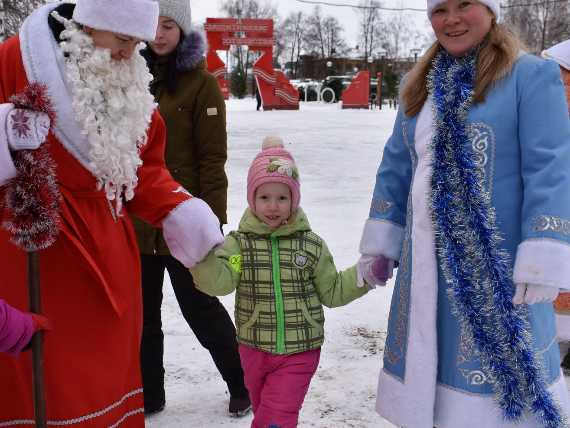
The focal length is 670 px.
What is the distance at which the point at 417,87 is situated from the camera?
241 centimetres

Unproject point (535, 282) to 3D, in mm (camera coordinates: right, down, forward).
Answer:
(759, 207, 2041)

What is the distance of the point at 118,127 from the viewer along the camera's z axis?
7.32 feet

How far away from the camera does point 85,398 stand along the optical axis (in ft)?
7.03

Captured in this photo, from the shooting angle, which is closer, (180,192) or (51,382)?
(51,382)

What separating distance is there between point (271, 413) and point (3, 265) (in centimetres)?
106

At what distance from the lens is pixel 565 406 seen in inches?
89.9

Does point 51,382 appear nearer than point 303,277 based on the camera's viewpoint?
Yes

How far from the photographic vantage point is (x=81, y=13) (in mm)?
2153

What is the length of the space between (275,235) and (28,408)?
1041 mm

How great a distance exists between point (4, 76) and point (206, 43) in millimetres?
1503

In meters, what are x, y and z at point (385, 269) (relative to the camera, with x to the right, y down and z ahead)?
(0.38, 0.21, 2.51)

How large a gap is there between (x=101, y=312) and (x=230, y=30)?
28.6m

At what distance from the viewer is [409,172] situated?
2.50 meters

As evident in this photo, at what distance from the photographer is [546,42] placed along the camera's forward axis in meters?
34.1

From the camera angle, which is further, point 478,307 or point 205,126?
point 205,126

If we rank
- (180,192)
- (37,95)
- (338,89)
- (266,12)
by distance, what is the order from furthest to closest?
1. (266,12)
2. (338,89)
3. (180,192)
4. (37,95)

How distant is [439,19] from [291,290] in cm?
110

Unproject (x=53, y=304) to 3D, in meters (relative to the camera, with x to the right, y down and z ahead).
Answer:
(-0.74, 0.29, 2.14)

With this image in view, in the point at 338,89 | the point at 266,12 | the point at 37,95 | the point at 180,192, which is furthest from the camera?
the point at 266,12

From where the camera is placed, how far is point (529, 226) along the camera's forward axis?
2.08m

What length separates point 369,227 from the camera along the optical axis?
8.23 feet

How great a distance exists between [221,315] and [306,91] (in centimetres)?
4069
